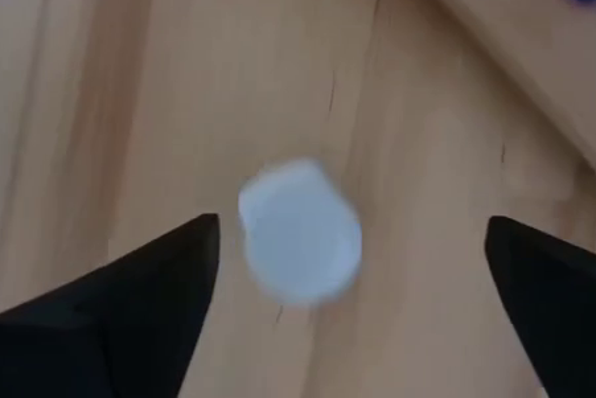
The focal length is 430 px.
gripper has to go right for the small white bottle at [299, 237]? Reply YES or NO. NO
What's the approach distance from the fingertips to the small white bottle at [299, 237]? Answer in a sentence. The gripper's remaining advance to be level with the small white bottle at [299, 237] is 3.0cm.
